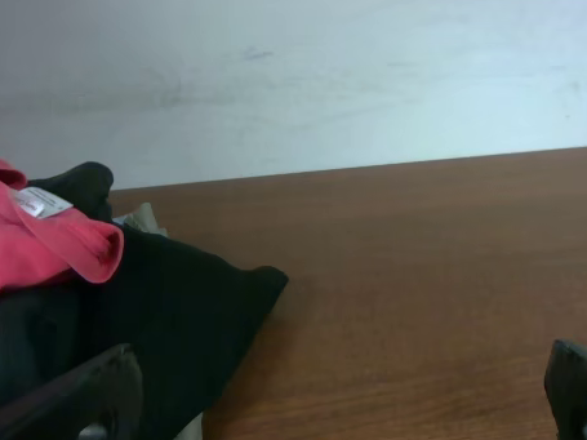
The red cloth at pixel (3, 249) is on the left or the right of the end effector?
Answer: Left, as far as I can tell.
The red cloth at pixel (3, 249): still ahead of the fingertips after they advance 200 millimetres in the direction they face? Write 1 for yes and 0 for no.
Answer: 0
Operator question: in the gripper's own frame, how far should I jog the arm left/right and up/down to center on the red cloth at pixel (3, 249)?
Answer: Go 190 millimetres left and 45 millimetres down.
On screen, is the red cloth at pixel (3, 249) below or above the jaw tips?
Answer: The red cloth at pixel (3, 249) appears above the jaw tips in the photo.
